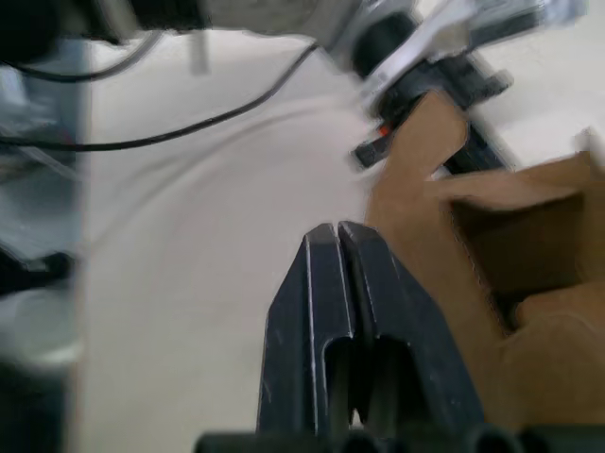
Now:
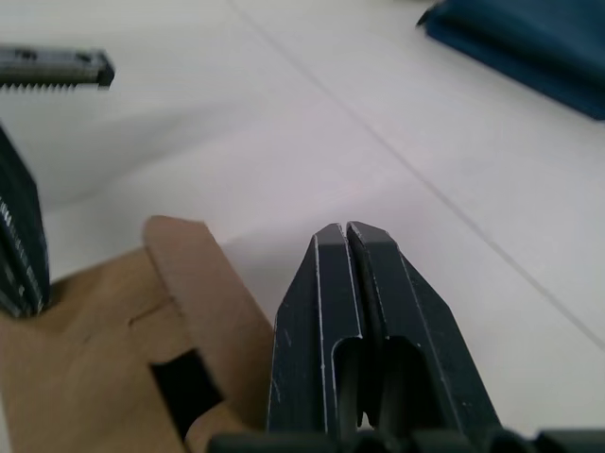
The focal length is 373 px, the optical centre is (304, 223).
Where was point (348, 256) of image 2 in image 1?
on the gripper
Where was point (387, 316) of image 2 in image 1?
on the gripper
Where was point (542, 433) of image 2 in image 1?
on the gripper
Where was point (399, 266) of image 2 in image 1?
on the gripper
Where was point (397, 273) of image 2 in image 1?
on the gripper
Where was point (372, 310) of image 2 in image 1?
on the gripper
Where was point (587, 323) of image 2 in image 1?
out of view
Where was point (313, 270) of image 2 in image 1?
on the gripper
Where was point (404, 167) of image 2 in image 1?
out of view
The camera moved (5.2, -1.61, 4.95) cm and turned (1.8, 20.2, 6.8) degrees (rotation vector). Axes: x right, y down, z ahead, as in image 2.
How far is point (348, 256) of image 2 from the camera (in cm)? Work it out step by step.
Match in image 1: it moves with the camera, so can't triangulate
Depth by eye ≈ 7.4 cm
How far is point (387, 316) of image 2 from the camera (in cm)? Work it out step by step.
Match in image 1: it moves with the camera, so can't triangulate
Depth by eye ≈ 6.1 cm
